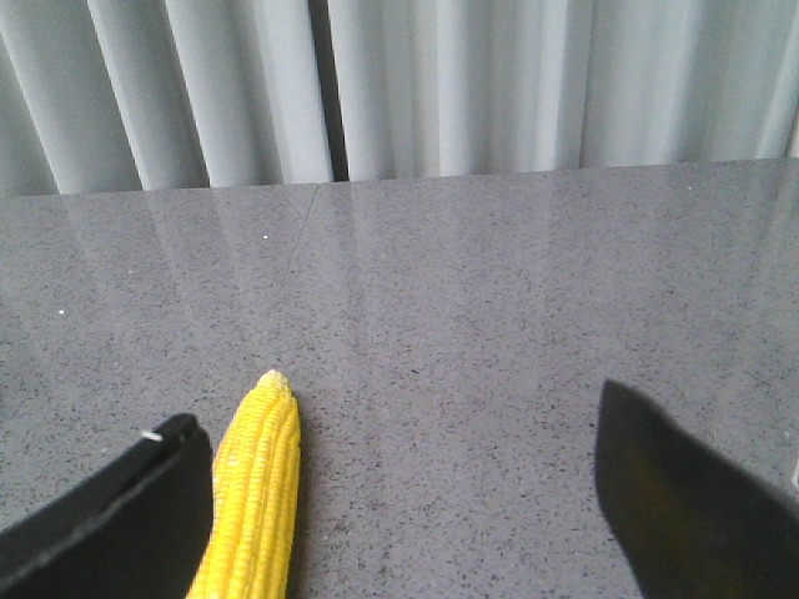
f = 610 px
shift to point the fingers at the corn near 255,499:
Left 73 millimeters, then down 136 millimeters
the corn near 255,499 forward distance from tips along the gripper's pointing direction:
150 millimeters
